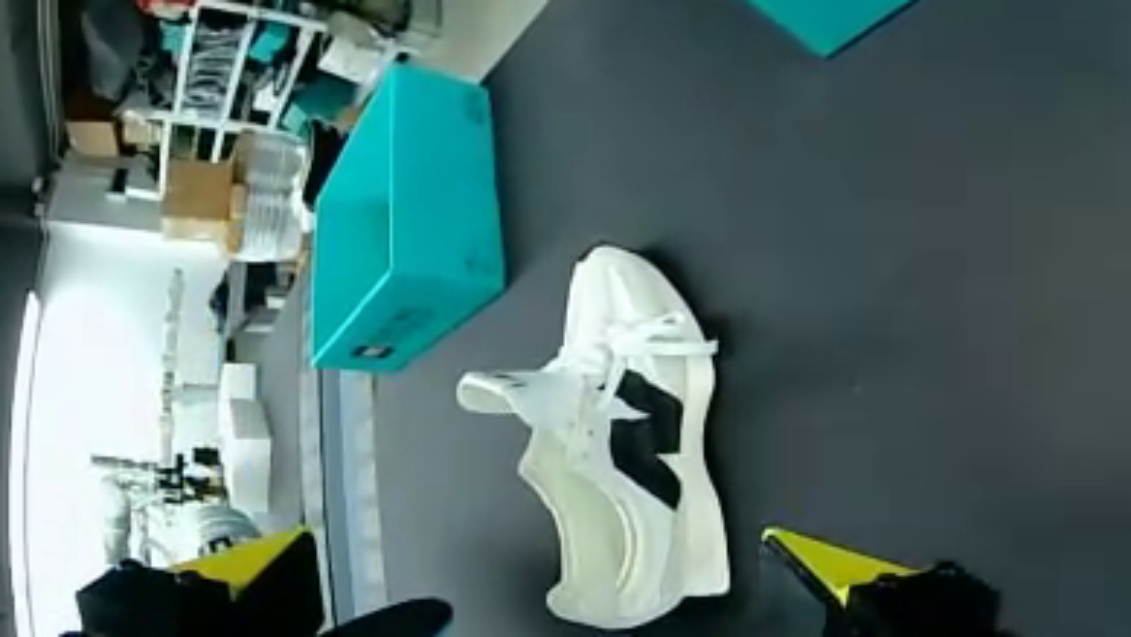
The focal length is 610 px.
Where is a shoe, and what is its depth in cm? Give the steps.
Position in the image: (612, 414)
Edge pixels: (524, 479), (711, 398)
Size in pixels = √((711 − 524)² + (479 − 398)²) = 204 px
Real size ≈ 14.5 cm
Depth = focal length × real size ÷ size in pixels = 610 × 14.5 ÷ 204 = 43.4 cm
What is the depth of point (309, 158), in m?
1.721
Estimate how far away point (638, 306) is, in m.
0.439
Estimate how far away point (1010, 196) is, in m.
0.257
